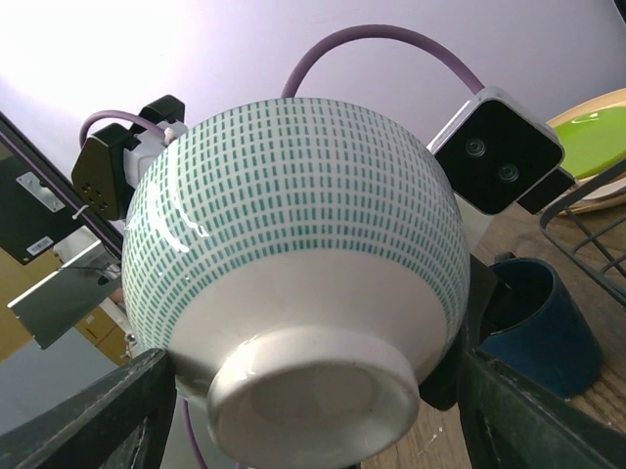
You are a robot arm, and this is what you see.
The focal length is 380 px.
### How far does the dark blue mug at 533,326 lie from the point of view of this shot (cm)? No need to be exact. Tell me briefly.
Along the camera's viewing axis, the dark blue mug at 533,326 is 27 cm out.

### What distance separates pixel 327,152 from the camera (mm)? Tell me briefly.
The camera is separated from pixel 327,152 by 85 mm.

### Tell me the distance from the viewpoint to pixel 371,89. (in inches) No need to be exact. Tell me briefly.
The estimated depth of pixel 371,89 from the camera is 28 in.

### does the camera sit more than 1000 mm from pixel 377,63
no

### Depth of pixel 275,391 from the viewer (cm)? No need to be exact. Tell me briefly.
In camera coordinates, pixel 275,391 has a depth of 8 cm.

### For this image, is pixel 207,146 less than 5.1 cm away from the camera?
no

